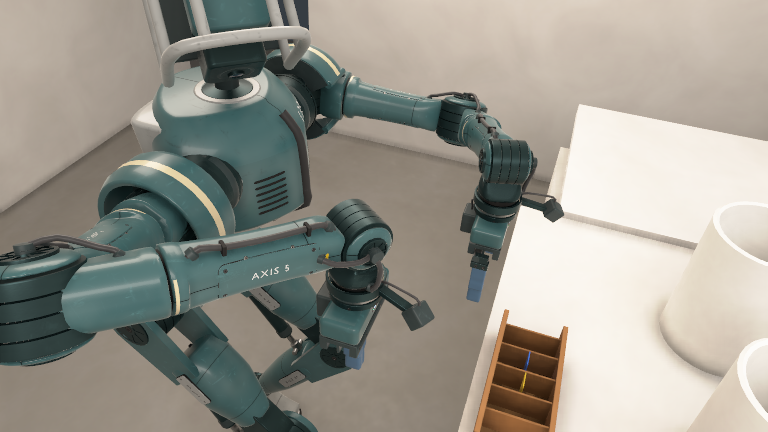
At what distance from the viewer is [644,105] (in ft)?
7.845

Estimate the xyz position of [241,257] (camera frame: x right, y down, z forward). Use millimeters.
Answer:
(-130, 38, 528)

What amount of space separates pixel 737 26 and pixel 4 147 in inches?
111.76

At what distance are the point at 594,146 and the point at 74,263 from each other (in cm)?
144.0

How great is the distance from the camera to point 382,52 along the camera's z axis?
264.9 centimetres

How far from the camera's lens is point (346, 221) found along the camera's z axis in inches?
23.50

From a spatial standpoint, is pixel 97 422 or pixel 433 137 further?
pixel 433 137

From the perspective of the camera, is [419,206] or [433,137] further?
[433,137]

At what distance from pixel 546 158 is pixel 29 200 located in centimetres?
226.7

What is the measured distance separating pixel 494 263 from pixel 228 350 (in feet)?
4.473

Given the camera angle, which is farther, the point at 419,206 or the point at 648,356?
the point at 419,206

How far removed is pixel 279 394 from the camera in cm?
169.5

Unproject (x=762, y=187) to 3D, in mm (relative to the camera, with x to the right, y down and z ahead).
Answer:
(983, -74, 1502)

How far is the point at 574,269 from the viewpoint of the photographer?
1248 millimetres

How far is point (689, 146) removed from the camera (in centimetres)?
164.8

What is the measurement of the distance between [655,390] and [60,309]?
3.111 feet

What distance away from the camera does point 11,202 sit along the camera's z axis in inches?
94.39

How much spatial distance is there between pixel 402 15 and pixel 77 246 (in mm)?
2188

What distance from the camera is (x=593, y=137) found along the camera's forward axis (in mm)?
1659

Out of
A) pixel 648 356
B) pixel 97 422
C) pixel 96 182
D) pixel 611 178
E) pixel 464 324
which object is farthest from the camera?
pixel 96 182

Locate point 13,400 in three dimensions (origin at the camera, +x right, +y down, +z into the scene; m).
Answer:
(-1.092, 0.544, 1.706)

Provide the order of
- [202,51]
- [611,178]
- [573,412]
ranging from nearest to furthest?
1. [202,51]
2. [573,412]
3. [611,178]

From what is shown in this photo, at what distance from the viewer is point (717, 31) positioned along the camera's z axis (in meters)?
2.146
